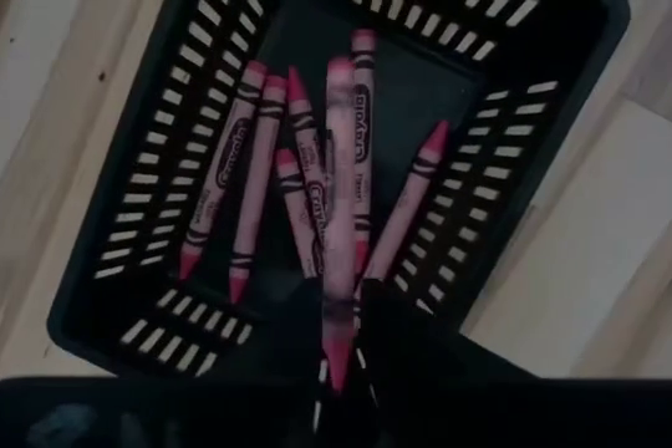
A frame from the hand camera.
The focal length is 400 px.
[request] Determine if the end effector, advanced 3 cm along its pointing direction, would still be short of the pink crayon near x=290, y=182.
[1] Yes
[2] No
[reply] [1] Yes
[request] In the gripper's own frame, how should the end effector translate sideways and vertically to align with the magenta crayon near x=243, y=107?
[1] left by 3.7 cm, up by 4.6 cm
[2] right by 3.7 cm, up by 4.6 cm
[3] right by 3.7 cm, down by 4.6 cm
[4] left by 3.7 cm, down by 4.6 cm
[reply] [1] left by 3.7 cm, up by 4.6 cm
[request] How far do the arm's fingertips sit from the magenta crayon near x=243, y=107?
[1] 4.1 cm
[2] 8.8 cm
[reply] [2] 8.8 cm
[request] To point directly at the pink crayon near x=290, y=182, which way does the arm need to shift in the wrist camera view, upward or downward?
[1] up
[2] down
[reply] [1] up
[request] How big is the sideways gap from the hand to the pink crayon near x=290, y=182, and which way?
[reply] Left by 1.9 cm
